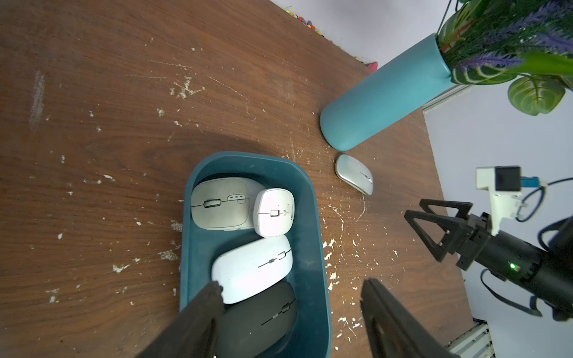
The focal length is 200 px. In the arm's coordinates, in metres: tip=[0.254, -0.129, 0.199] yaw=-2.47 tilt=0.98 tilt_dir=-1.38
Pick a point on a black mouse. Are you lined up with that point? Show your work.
Black mouse: at (257, 316)
Spot straight below the gripper: (201, 270)
Error right in the picture ≈ 0.063 m
Error up in the picture ≈ -0.048 m
Picture right, in the arm's axes = (cos(yaw), sin(yaw)) = (cos(-2.47), sin(-2.47)) = (-0.783, -0.622)
Picture up, in the arm's axes = (-sin(yaw), cos(yaw)) = (0.622, -0.783)
Move = error right × picture right + error up × picture up = 0.063 × (-0.783, -0.622) + (-0.048) × (0.622, -0.783) = (-0.079, -0.002) m
Goal = tip + move = (0.254, -0.129) + (-0.079, -0.002) = (0.175, -0.131) m
Length of the move = √((-0.079)² + (-0.002)²) = 0.079 m
Lined up (within 0.02 m)? 0.079 ≥ 0.02, so no
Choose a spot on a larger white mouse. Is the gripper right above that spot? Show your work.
Larger white mouse: at (252, 268)
Spot straight below the gripper: (201, 270)
Error right in the picture ≈ 0.051 m
Error up in the picture ≈ 0.002 m
Picture right, in the arm's axes = (cos(yaw), sin(yaw)) = (cos(-2.47), sin(-2.47)) = (-0.783, -0.622)
Picture up, in the arm's axes = (-sin(yaw), cos(yaw)) = (0.622, -0.783)
Move = error right × picture right + error up × picture up = 0.051 × (-0.783, -0.622) + 0.002 × (0.622, -0.783) = (-0.039, -0.033) m
Goal = tip + move = (0.254, -0.129) + (-0.039, -0.033) = (0.215, -0.162) m
Length of the move = √((-0.039)² + (-0.033)²) = 0.051 m
Lined up (within 0.02 m)? 0.051 ≥ 0.02, so no
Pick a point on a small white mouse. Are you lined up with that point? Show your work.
Small white mouse: at (275, 212)
Spot straight below the gripper: (201, 270)
Error right in the picture ≈ 0.062 m
Error up in the picture ≈ 0.060 m
Picture right, in the arm's axes = (cos(yaw), sin(yaw)) = (cos(-2.47), sin(-2.47)) = (-0.783, -0.622)
Picture up, in the arm's axes = (-sin(yaw), cos(yaw)) = (0.622, -0.783)
Move = error right × picture right + error up × picture up = 0.062 × (-0.783, -0.622) + 0.060 × (0.622, -0.783) = (-0.011, -0.086) m
Goal = tip + move = (0.254, -0.129) + (-0.011, -0.086) = (0.243, -0.215) m
Length of the move = √((-0.011)² + (-0.086)²) = 0.087 m
Lined up (within 0.02 m)? 0.087 ≥ 0.02, so no
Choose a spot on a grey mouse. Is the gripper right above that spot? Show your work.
Grey mouse: at (221, 203)
Spot straight below the gripper: (201, 270)
Error right in the picture ≈ 0.005 m
Error up in the picture ≈ 0.069 m
Picture right, in the arm's axes = (cos(yaw), sin(yaw)) = (cos(-2.47), sin(-2.47)) = (-0.783, -0.622)
Picture up, in the arm's axes = (-sin(yaw), cos(yaw)) = (0.622, -0.783)
Move = error right × picture right + error up × picture up = 0.005 × (-0.783, -0.622) + 0.069 × (0.622, -0.783) = (0.039, -0.057) m
Goal = tip + move = (0.254, -0.129) + (0.039, -0.057) = (0.293, -0.186) m
Length of the move = √(0.039² + (-0.057)²) = 0.069 m
Lined up (within 0.02 m)? 0.069 ≥ 0.02, so no
